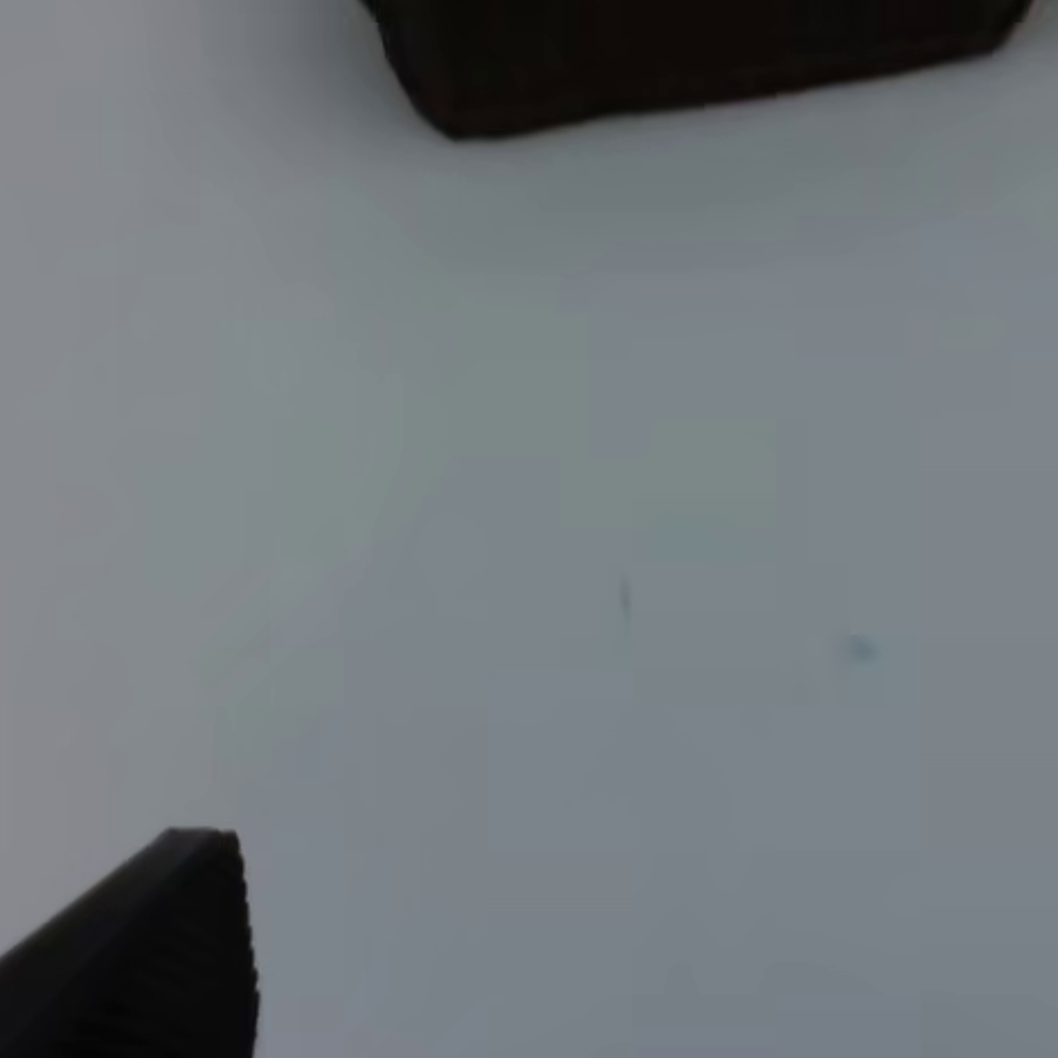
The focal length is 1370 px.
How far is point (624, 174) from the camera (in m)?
0.509
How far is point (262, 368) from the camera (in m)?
0.466
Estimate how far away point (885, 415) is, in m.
0.457
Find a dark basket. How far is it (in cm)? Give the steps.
Position in the image: (678, 41)
Endpoints: (390, 63), (942, 63)
Apparent size = 942 - 390 = 552 px
Real size ~ 21.1 cm
Distance from the camera = focal length * real size / apparent size = 1370 * 21.1 / 552 = 52.4 cm
